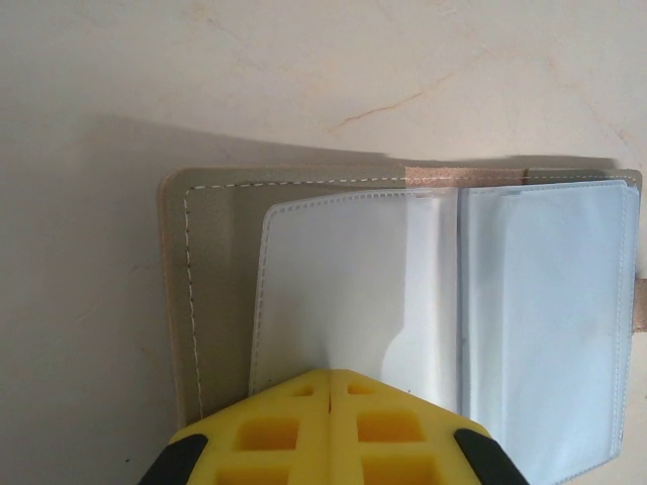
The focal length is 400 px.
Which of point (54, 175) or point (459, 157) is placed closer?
point (54, 175)

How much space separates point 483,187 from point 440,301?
3.3cm

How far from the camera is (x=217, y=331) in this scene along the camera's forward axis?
0.082m

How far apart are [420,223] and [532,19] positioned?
2.90 inches

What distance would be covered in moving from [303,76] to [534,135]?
3.02 inches

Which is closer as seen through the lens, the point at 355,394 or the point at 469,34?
the point at 355,394

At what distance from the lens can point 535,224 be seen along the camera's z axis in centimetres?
11.5

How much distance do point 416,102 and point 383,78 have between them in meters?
0.011

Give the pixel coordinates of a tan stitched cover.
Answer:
(216, 303)

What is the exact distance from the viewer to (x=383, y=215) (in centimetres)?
9.6

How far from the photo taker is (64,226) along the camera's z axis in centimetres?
7.0

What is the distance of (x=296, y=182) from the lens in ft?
0.282

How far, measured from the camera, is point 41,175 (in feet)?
0.224

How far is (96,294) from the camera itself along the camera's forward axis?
0.241ft

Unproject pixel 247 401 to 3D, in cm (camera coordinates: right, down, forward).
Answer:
(-1.4, 3.0, 7.4)

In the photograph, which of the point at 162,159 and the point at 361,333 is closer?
the point at 162,159

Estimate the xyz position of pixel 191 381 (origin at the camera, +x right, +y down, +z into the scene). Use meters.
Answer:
(-0.027, 0.028, 0.081)

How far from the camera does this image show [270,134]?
8.5 cm
